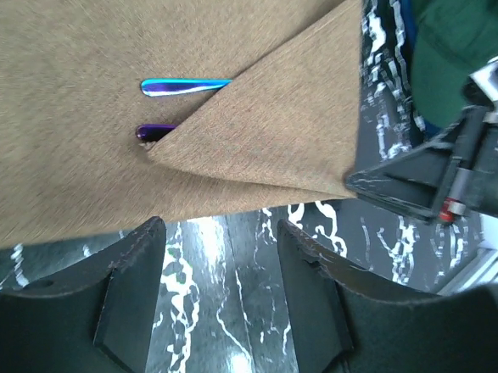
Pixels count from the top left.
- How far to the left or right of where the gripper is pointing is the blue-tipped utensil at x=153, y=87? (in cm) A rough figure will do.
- 5 cm to the left.
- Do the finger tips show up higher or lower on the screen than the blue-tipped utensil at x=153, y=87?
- Lower.
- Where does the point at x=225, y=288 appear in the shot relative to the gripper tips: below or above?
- Below.
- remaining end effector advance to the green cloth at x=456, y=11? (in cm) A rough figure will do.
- About 32 cm.
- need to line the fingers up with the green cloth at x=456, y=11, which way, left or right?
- Right.
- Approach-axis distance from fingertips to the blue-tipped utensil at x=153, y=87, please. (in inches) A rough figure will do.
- About 4 in.
